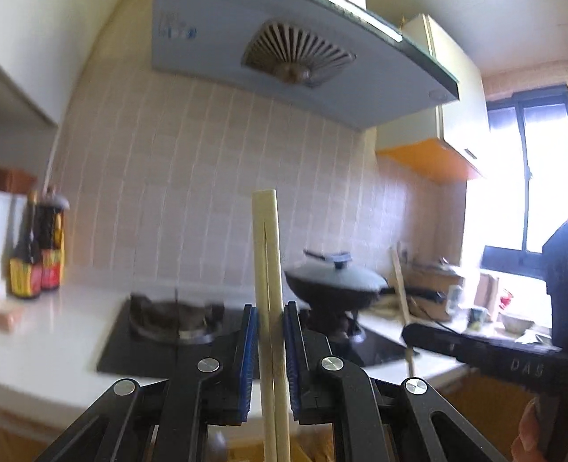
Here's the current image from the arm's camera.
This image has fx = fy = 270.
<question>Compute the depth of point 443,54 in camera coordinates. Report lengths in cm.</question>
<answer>84.5 cm</answer>
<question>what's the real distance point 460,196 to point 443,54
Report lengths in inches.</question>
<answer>29.3 in</answer>
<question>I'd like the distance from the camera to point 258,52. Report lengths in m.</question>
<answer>0.705 m</answer>
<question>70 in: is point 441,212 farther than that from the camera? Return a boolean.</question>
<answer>False</answer>
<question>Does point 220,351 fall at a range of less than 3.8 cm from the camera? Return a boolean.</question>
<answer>False</answer>
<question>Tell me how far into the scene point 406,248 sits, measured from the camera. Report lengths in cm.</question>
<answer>125.6 cm</answer>
